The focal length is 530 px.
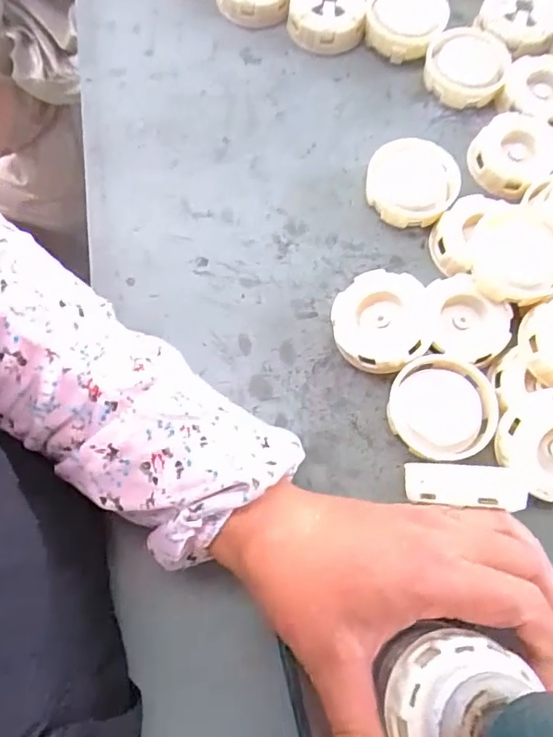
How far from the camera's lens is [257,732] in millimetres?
292

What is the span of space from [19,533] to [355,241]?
277 mm

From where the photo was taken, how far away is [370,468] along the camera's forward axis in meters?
0.32

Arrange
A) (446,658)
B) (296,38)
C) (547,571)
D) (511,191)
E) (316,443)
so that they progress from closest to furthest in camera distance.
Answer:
(446,658) < (547,571) < (316,443) < (511,191) < (296,38)

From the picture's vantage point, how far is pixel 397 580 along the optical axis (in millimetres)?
220

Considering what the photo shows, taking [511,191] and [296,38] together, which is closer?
[511,191]

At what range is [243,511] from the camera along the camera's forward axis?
0.24 m

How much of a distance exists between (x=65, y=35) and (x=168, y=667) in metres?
0.58

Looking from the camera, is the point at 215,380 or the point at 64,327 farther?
the point at 215,380

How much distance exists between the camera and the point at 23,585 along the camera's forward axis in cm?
18.9

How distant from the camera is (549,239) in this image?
331 mm

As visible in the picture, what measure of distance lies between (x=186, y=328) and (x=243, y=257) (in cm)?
6.6

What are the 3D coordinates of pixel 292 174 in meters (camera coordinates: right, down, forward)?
(0.012, -0.145, 0.394)

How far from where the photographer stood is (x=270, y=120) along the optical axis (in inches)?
15.86

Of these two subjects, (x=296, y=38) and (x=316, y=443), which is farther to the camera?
(x=296, y=38)

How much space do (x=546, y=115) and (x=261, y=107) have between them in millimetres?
219

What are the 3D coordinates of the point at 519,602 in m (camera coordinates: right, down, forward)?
(0.099, 0.095, 0.215)

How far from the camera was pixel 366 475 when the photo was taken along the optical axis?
1.046 feet

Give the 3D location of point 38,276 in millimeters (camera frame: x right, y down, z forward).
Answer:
(-120, -47, 265)

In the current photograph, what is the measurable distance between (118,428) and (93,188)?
0.22 metres

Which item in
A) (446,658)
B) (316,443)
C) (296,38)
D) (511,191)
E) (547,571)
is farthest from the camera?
(296,38)

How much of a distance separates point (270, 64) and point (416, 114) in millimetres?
123

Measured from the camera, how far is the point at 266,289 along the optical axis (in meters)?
0.36
